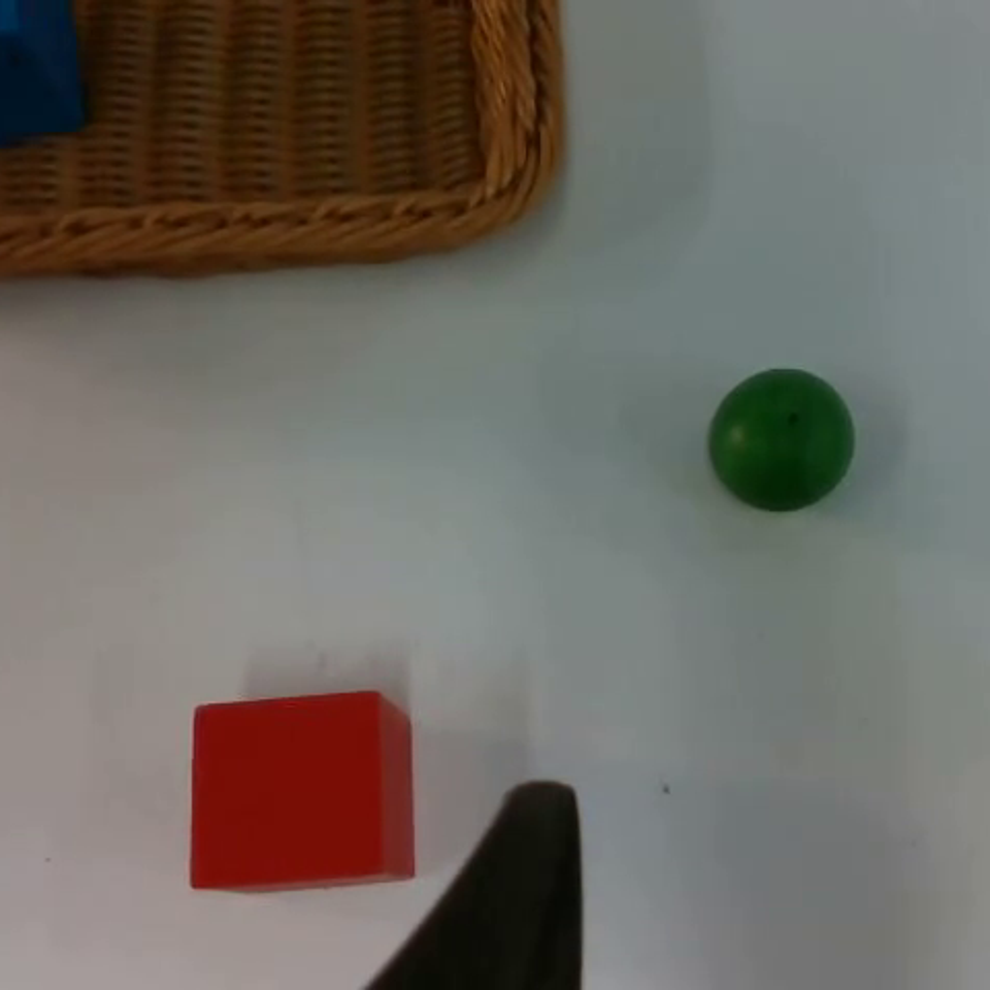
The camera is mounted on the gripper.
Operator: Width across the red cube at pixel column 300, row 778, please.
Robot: 6 cm
